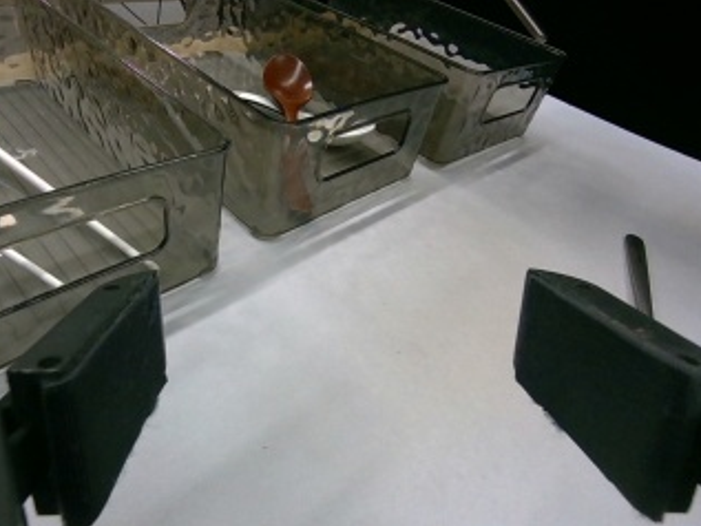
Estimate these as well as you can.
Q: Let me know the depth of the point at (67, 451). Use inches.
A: 2.3in
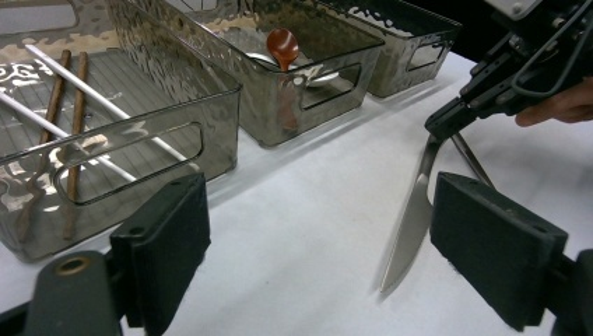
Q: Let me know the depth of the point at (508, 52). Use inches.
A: 10.6in
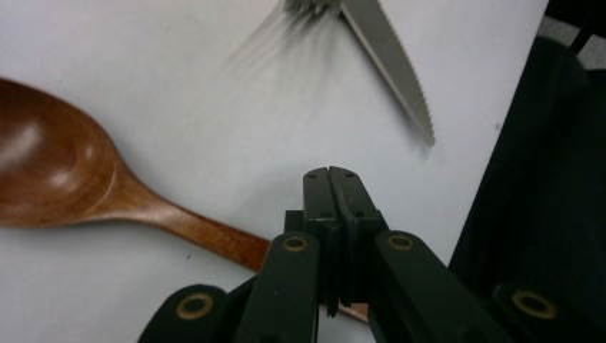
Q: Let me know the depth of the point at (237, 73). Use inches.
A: 5.0in
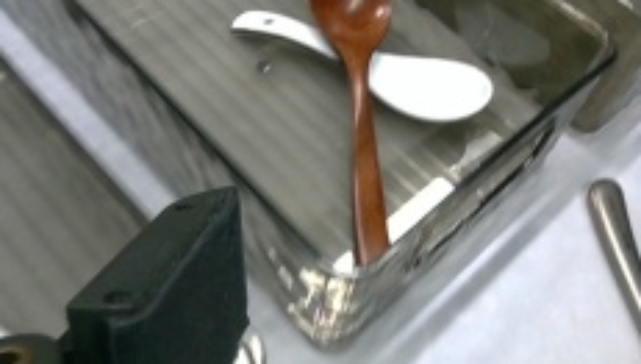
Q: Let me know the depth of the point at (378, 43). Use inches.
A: 11.4in
